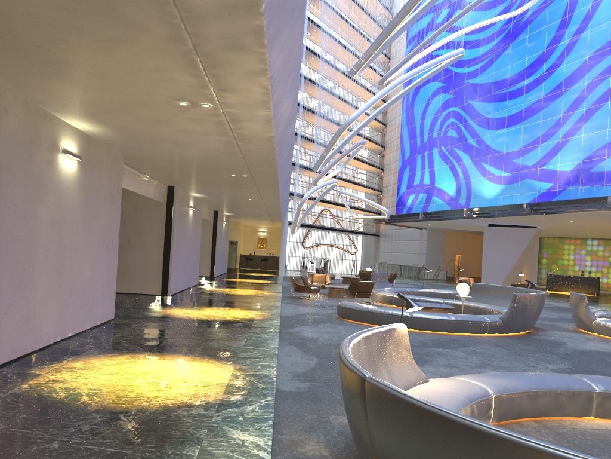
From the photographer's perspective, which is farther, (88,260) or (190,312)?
(190,312)

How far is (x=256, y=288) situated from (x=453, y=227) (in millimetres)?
23072

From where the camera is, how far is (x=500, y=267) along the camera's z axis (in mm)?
34040

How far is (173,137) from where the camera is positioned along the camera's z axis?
29.4 ft

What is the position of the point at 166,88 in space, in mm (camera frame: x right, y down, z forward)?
(-1604, -1834, 6115)

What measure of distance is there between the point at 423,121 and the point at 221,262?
1983 cm

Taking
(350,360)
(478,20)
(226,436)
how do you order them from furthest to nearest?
(478,20) > (226,436) > (350,360)

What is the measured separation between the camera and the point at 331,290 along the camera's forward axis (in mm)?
19382

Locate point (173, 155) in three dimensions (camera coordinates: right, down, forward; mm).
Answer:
(-2686, -1877, 10746)

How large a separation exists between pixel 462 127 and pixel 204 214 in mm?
19280

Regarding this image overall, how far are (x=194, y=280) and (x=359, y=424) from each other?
1831 cm

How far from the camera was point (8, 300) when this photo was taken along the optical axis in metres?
6.77

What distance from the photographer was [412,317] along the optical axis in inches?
469

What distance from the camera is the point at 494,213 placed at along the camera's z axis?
3039 centimetres

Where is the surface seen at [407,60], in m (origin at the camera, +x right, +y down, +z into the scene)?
(4.31, -7.91, 22.40)

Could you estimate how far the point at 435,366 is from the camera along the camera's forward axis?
822cm

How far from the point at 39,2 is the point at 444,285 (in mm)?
31184

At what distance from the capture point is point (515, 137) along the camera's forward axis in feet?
99.0

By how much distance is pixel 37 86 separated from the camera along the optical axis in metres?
6.35

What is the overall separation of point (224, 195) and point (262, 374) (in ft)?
41.4

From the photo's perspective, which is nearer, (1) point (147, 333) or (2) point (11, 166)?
(2) point (11, 166)

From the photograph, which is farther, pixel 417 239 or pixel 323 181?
pixel 417 239

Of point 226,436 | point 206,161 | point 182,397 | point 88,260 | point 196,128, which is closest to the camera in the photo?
point 226,436
